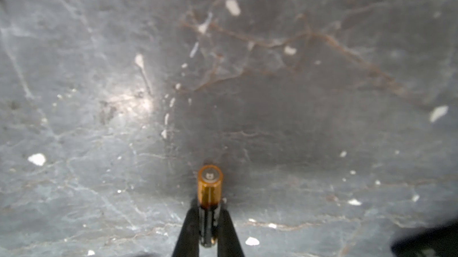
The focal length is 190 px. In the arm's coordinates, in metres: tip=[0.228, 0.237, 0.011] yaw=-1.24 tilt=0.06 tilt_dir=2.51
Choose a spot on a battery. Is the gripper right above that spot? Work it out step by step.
Battery: pixel (209, 189)
Going straight down, the gripper lands at: (208, 212)
Error right in the image ~ 0.000 m
Error up in the image ~ 0.022 m
Image right, in the arm's axes = (cos(yaw), sin(yaw)) = (cos(-1.24), sin(-1.24)) = (0.325, -0.946)
Image up, in the arm's axes = (-sin(yaw), cos(yaw)) = (0.946, 0.325)
Move = error right * image right + error up * image up = 0.000 * (0.325, -0.946) + 0.022 * (0.946, 0.325) = (0.021, 0.007) m
Goal = tip + move = (0.228, 0.237) + (0.021, 0.007) = (0.249, 0.244) m
Length of the move = sqrt(0.021**2 + 0.007**2) = 0.022 m
Lined up (within 0.02 m)? 0.022 >= 0.02, so no
